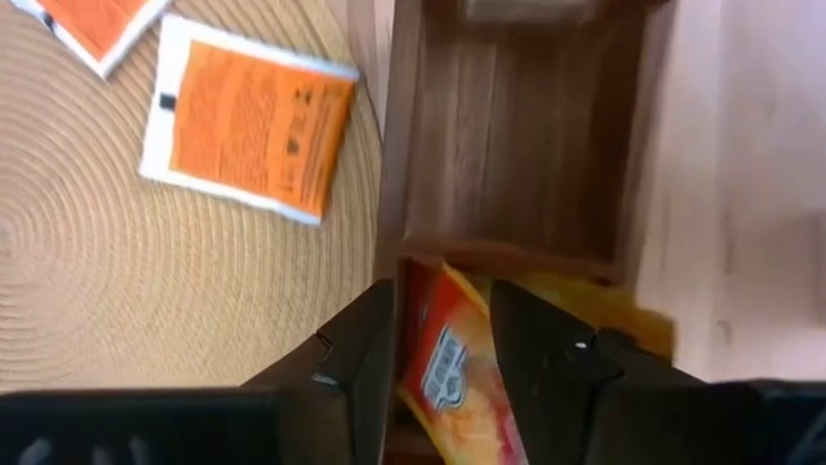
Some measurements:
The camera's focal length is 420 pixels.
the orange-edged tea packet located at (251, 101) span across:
82 mm
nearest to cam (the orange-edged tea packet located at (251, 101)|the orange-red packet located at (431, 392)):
the orange-red packet
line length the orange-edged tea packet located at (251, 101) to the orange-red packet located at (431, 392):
130 mm
